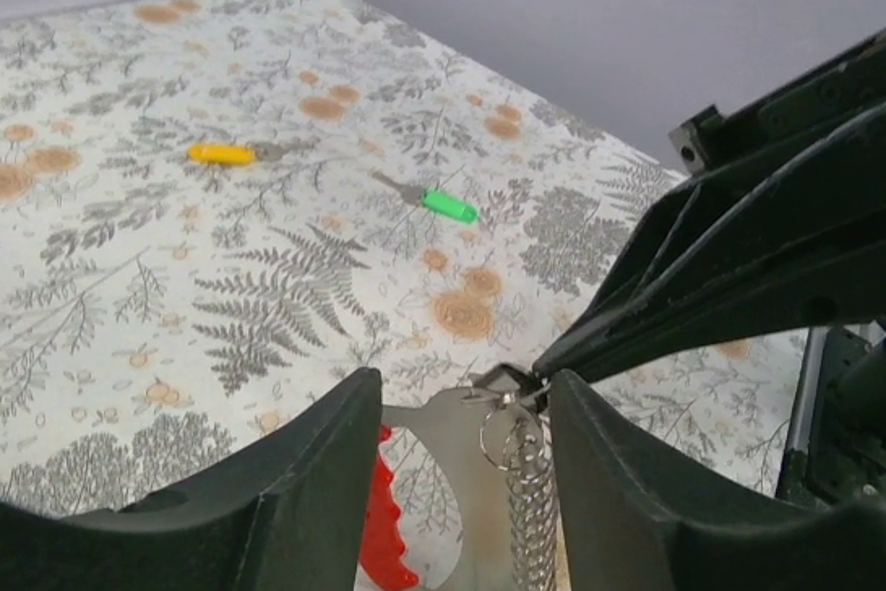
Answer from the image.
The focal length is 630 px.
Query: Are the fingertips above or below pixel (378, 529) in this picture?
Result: above
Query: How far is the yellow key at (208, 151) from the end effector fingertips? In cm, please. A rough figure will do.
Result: approximately 40 cm
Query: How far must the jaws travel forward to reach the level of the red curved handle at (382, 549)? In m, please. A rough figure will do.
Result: approximately 0.01 m
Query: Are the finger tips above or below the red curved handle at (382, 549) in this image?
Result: above
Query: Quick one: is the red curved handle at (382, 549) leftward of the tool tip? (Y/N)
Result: Y
